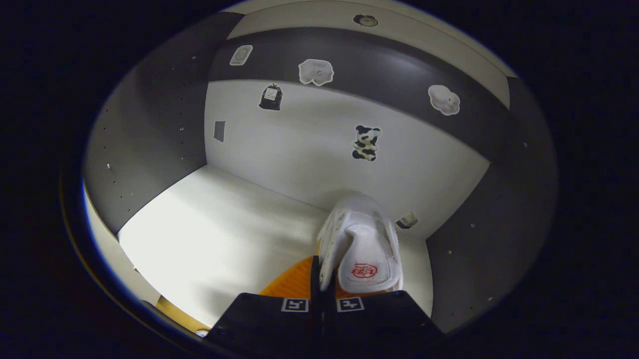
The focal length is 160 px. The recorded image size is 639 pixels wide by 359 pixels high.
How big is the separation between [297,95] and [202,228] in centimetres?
23.6

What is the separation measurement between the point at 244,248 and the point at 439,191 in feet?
0.92

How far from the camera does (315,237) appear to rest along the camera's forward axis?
0.702 feet

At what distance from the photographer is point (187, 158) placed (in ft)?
0.73

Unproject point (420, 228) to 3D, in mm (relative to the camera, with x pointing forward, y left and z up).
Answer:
(228, -175, -88)

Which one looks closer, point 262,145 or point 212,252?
point 212,252

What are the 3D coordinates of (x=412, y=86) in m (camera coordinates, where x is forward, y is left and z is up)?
(0.124, -0.104, 0.125)

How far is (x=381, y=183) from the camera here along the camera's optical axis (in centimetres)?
20.5

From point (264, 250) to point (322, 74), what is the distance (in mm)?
252

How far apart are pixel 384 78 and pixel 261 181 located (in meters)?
0.25

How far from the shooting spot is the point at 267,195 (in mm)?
260

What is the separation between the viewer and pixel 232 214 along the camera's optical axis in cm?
20.7

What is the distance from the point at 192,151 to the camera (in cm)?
22.9

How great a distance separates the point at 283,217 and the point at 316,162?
10.4 cm

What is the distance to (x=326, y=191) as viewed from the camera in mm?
237

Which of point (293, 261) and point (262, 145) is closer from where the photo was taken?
point (293, 261)

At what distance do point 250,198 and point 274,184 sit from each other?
50 millimetres

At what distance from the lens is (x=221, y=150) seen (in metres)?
0.25

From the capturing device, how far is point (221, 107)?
0.20 m

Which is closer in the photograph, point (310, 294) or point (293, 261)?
point (310, 294)

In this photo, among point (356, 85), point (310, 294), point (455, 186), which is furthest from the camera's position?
point (455, 186)

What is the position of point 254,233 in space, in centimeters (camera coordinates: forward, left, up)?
(19.3, 8.8, -7.5)

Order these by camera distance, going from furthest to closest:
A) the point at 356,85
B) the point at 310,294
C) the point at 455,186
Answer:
the point at 455,186
the point at 356,85
the point at 310,294
